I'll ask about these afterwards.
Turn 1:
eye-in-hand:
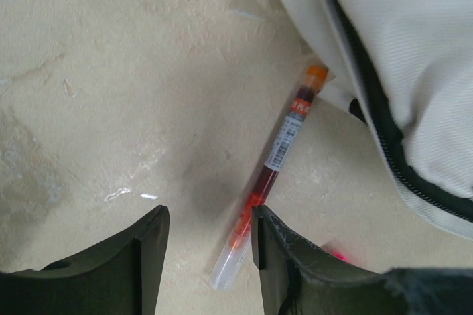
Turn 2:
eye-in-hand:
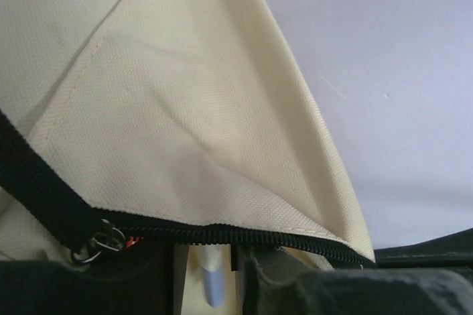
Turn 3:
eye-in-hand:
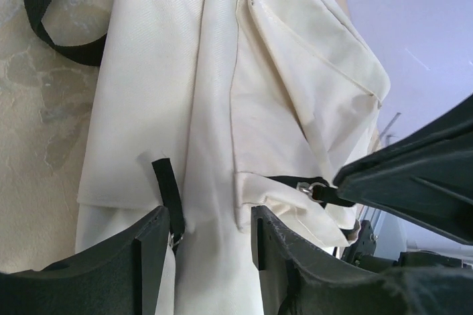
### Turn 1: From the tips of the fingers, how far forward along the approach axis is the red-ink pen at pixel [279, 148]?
0.033 metres

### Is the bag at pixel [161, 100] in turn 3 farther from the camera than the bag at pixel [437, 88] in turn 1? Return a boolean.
true

